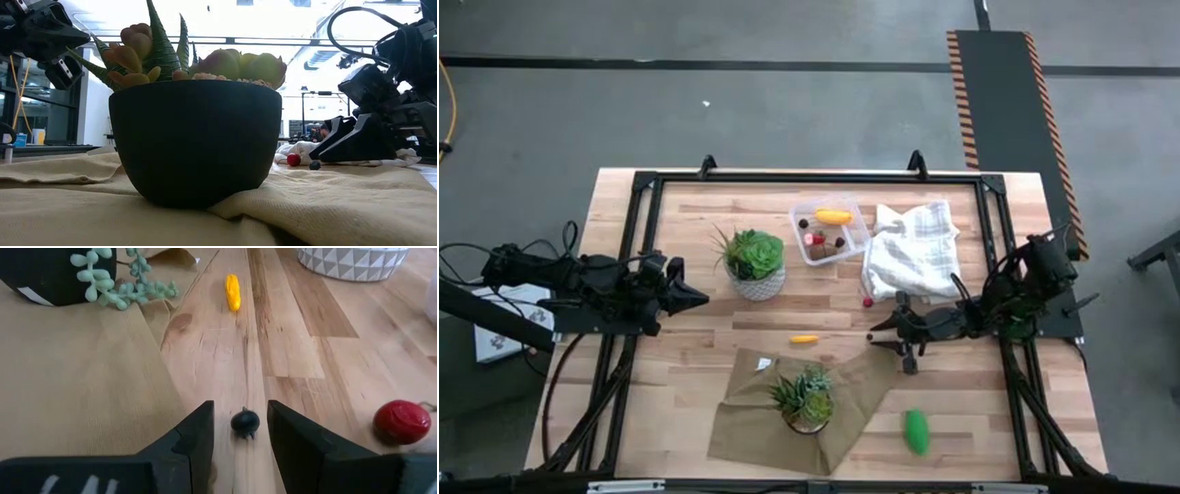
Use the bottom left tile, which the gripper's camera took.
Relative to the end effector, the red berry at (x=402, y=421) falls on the right.
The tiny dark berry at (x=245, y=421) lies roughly 0.008 m from the fingertips.
